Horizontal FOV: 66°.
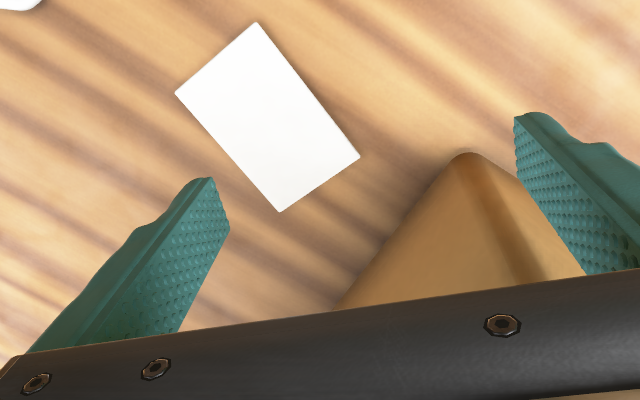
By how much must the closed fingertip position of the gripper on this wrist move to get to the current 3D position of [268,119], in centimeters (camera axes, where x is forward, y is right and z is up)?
(8.3, -4.3, 3.5)

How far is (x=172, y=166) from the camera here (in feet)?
0.946

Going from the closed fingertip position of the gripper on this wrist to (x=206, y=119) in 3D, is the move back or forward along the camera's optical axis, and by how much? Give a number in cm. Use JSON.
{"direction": "forward", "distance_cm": 8.6}

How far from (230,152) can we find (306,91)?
56mm

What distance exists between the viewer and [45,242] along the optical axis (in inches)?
12.58

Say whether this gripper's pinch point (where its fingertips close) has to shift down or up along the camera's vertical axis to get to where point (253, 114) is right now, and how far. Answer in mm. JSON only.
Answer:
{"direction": "up", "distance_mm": 38}

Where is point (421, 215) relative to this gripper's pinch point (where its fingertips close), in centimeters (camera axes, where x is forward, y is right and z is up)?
(7.7, 3.8, -1.7)

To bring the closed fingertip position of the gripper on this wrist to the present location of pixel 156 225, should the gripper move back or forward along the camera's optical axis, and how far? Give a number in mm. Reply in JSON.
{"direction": "back", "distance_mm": 31}

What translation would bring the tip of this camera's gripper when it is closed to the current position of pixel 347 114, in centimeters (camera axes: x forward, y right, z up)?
(8.1, -0.1, 3.7)

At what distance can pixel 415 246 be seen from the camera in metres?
0.247

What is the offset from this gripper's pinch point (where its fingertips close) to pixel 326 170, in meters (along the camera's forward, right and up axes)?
(0.093, -0.012, 0.008)

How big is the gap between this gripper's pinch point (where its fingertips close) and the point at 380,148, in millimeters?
92

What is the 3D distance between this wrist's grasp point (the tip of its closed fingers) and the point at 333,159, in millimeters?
91

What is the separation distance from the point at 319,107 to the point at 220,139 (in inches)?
2.31

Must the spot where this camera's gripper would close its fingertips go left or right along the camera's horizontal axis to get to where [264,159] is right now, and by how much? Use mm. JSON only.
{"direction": "left", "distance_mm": 47}

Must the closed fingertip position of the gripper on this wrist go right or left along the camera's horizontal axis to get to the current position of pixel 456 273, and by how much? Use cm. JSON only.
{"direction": "right", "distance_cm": 3.9}

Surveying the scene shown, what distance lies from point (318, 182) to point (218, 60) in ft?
0.279

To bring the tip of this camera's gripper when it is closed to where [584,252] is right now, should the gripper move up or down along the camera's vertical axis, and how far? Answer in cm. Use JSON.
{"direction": "down", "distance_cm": 2.1}

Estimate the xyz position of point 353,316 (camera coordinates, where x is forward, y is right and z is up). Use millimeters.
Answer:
(75, 5, -18)

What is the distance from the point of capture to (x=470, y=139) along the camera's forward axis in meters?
0.266
